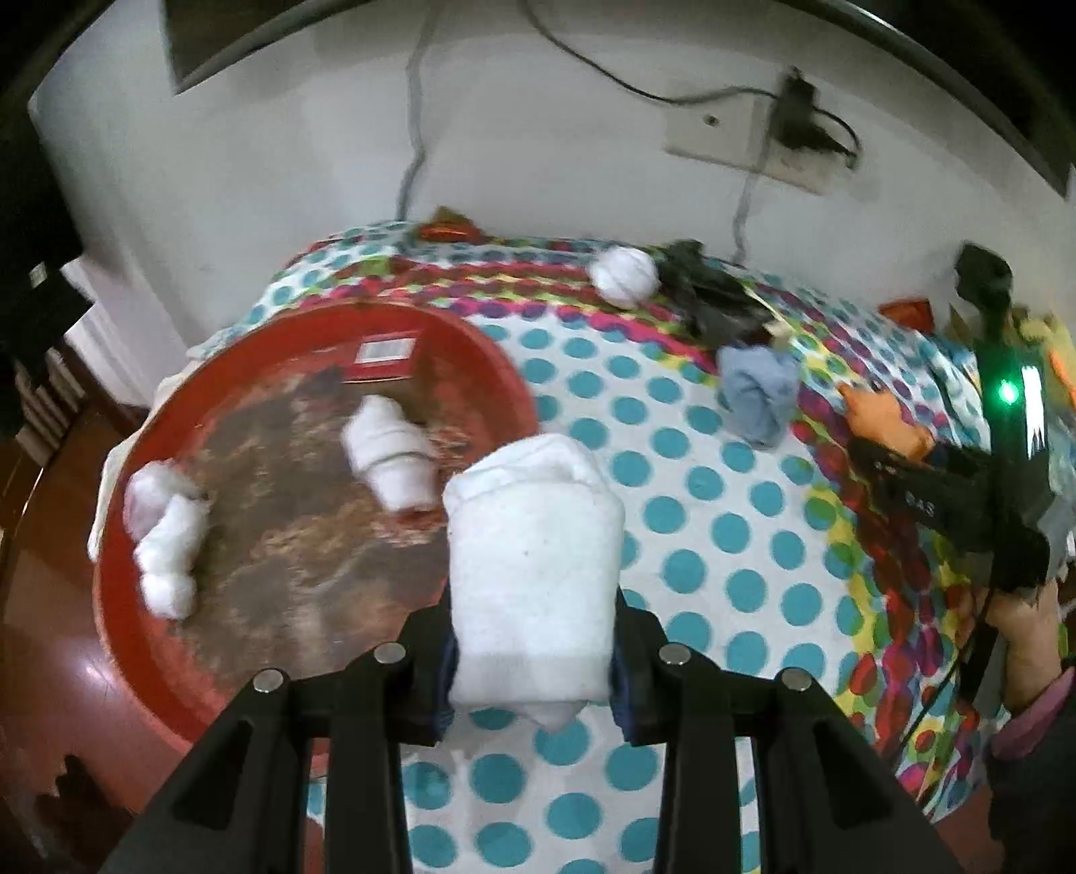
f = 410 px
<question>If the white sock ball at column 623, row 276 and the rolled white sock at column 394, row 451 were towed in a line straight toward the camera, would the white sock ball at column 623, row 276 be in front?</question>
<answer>No.</answer>
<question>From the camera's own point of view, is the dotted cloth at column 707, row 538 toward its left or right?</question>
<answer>Right.</answer>
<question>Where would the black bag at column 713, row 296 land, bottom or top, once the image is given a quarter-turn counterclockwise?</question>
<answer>Top.</answer>
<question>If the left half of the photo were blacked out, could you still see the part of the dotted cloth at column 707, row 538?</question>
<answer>Yes.</answer>
